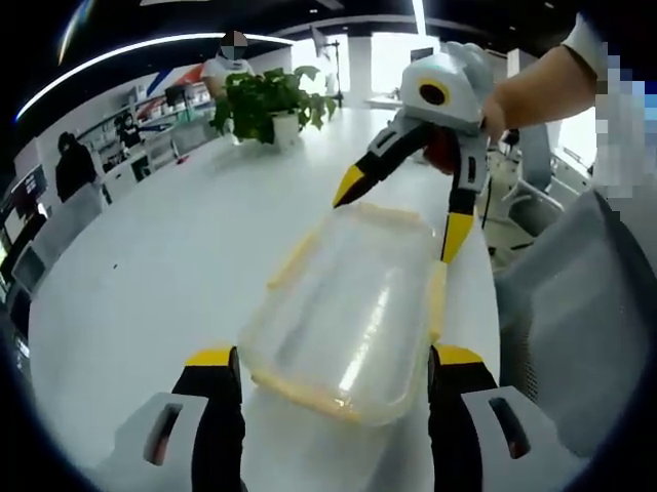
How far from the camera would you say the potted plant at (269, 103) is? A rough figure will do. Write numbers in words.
forty-eight centimetres
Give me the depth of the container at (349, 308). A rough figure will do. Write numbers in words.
nineteen centimetres
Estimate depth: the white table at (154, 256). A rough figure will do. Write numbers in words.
twenty-eight centimetres
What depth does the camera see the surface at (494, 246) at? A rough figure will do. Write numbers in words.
one hundred twenty-seven centimetres
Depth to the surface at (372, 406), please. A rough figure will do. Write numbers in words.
thirteen centimetres
